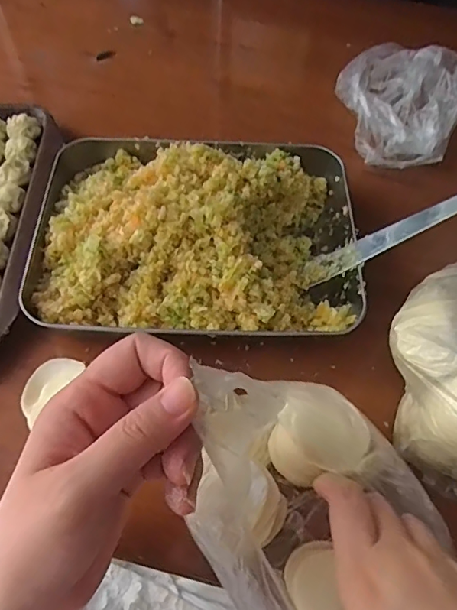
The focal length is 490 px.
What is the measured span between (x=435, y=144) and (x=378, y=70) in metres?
0.128

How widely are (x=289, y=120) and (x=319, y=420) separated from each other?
0.828 metres

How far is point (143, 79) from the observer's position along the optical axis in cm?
85.1

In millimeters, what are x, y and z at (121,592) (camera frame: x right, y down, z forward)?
(-113, 304, 516)

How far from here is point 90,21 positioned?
0.705 metres

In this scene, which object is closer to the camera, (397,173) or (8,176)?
(8,176)

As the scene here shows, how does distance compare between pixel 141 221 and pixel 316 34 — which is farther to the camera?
pixel 316 34

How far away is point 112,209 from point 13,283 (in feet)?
0.307

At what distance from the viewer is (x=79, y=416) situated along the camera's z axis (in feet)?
0.678

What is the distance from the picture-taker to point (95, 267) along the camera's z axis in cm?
35.7

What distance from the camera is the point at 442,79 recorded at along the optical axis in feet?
1.656

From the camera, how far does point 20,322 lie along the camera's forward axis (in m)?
0.364

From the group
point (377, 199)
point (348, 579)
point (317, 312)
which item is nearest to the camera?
point (348, 579)

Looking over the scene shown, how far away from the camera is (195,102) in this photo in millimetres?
934

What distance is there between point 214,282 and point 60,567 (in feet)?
0.699

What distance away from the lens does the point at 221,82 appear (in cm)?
93.3

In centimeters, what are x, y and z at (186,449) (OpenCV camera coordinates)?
(-1.8, 6.0, 20.3)

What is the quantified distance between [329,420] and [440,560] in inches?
3.85

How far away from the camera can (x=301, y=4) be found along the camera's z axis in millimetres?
851

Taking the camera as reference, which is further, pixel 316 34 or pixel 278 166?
pixel 316 34

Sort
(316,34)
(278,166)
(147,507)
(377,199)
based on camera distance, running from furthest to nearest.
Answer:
(316,34) → (377,199) → (278,166) → (147,507)

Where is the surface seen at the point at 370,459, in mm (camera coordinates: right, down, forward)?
(88, 96, 300)

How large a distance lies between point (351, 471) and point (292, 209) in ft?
0.741
